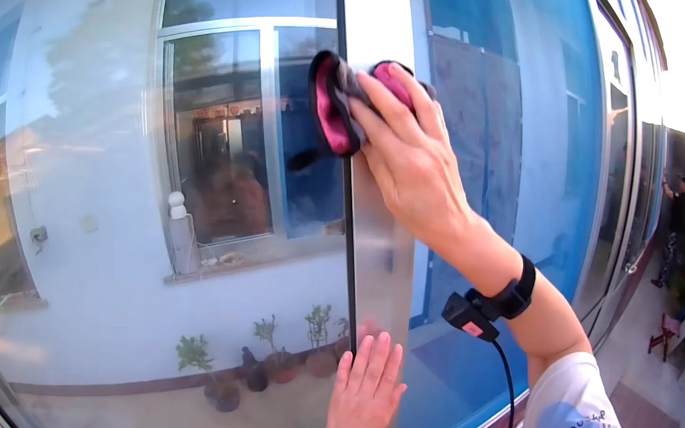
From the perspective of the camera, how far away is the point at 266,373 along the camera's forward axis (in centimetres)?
148.4

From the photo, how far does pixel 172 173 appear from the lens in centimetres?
130.5

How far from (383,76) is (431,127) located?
0.06 meters

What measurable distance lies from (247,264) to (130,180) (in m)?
1.53

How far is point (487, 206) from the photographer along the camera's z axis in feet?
6.72

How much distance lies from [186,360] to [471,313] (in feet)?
5.02

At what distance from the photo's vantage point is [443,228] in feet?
0.73

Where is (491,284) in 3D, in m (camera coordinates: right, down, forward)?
(0.135, 0.062, 0.231)

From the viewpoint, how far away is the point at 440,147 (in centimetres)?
22.0

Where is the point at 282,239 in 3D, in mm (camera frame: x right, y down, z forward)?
(-324, 137, 1536)

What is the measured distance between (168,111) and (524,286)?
1.55 metres

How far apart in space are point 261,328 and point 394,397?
138.6 centimetres

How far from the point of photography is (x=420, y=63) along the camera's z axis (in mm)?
1541

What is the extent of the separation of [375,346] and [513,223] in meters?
2.58

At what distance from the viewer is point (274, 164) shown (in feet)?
4.90

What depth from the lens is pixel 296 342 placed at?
1.60 metres

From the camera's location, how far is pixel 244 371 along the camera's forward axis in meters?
1.41

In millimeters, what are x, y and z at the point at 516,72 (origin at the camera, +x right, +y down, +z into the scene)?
(1495, -1262, 1953)
